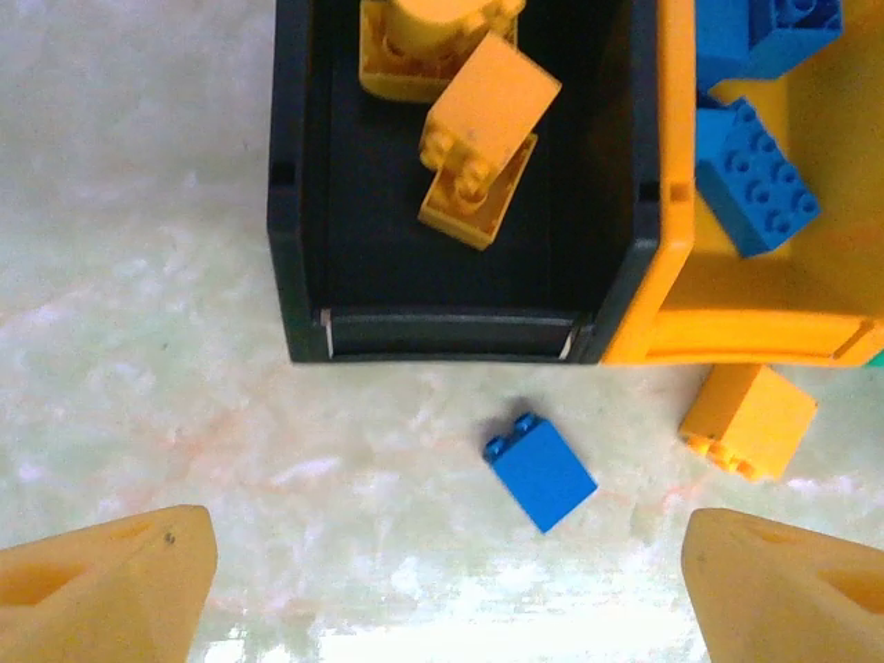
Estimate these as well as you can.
Q1. Based on the photo, which is closer to the gripper's fingertips: the orange bin at pixel (746, 297) or the orange lego at pixel (747, 420)?
1: the orange bin 2: the orange lego
A1. 2

Q2. To the gripper's fingertips, which is closer: the black bin at pixel (456, 336) or the blue lego at pixel (540, 473)?
1: the blue lego 2: the black bin
A2. 2

